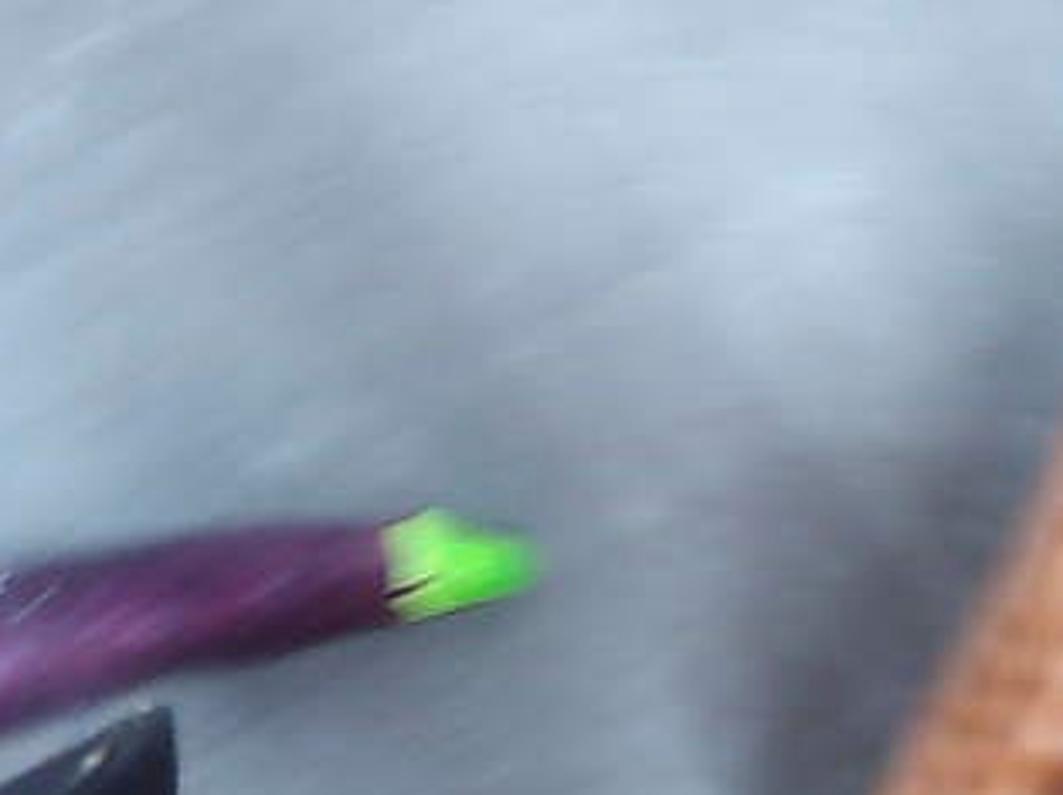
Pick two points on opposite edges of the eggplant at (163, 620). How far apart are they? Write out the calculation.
Real size: about 3.2 cm
Endpoints: (142, 543), (177, 671)
Size in pixels = sqrt((177 - 142)^2 + (671 - 543)^2) = 133 px
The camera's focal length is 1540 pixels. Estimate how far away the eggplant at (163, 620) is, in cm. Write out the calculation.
Distance = focal length * real size / size in pixels = 1540 * 3.2 / 133 = 37.1 cm
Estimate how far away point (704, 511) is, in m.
0.408
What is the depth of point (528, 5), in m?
0.480
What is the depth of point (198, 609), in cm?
36.7
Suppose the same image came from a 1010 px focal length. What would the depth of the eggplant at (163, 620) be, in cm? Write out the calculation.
Distance = focal length * real size / size in pixels = 1010 * 3.2 / 133 = 24.3 cm
